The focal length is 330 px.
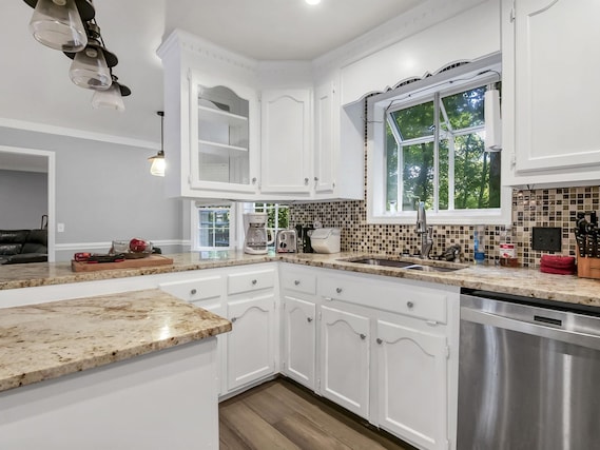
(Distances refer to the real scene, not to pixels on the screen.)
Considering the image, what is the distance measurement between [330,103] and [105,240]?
4.51 meters

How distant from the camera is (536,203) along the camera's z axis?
5.63 ft

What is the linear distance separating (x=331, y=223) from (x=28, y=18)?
2.51 metres

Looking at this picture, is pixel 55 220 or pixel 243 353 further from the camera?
pixel 55 220

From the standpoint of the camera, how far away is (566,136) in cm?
137

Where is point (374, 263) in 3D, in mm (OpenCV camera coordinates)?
(530, 274, 2280)

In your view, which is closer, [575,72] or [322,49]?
[575,72]

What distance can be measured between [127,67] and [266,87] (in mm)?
1208

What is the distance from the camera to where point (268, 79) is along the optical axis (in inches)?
104

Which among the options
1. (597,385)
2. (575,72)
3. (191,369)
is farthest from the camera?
(575,72)

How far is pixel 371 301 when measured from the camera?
5.75 ft

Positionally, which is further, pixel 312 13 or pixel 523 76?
pixel 312 13

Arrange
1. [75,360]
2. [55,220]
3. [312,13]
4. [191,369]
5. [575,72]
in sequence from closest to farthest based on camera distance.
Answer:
[75,360] < [191,369] < [575,72] < [312,13] < [55,220]

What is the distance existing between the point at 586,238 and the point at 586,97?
0.60 meters

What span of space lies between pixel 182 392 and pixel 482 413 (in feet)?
4.04

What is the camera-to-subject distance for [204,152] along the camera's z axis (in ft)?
7.94

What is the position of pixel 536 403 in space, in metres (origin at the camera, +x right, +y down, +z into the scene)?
(0.89, 0.67, 1.20)

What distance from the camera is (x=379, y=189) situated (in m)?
2.57

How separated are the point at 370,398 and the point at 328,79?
2.17 metres

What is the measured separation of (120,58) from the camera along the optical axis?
103 inches

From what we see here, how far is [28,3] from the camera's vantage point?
1.18m

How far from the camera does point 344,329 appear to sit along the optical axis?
1.91 metres

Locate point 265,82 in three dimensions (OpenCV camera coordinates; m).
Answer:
(-0.28, -1.15, 2.65)
